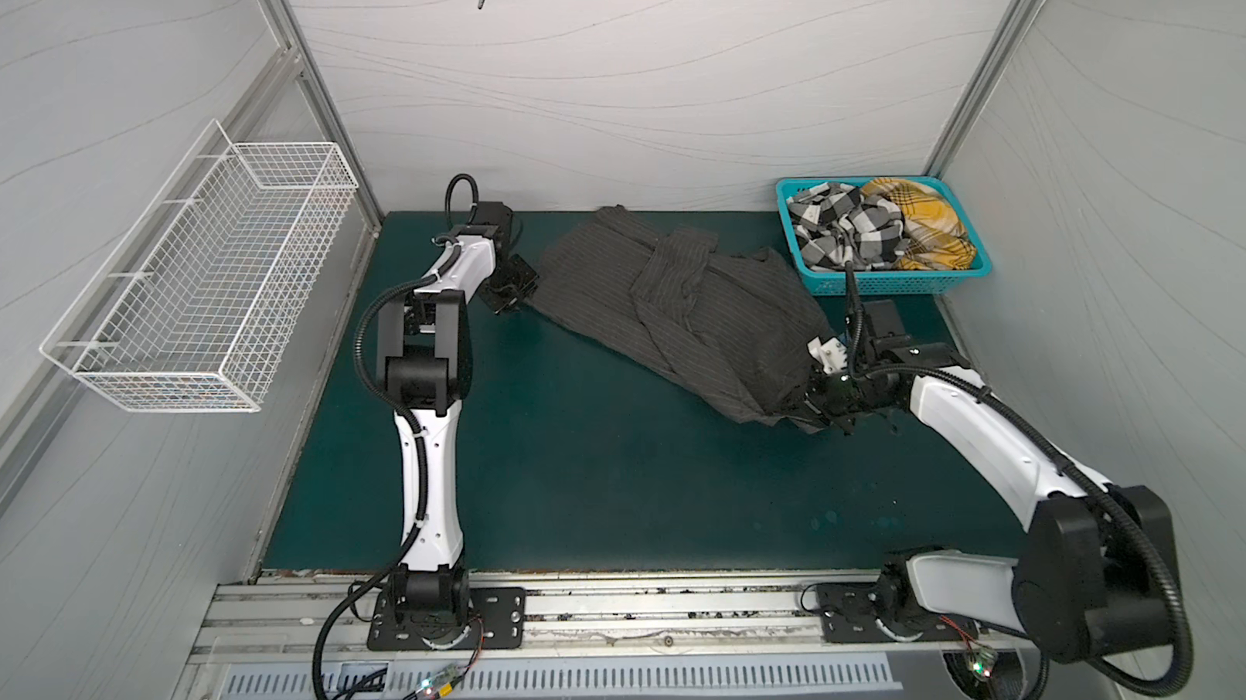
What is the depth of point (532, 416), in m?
0.934
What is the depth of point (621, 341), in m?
1.029
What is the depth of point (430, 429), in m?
0.631
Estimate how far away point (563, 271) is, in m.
1.143
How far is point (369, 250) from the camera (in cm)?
124.7
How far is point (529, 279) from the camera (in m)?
0.990
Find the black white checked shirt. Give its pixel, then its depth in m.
(839, 226), 1.117 m
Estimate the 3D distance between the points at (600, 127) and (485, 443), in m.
0.623
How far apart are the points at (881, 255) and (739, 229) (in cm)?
30.4
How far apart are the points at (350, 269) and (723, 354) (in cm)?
79.2
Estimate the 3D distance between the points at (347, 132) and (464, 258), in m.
0.552
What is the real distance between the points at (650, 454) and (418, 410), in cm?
40.2
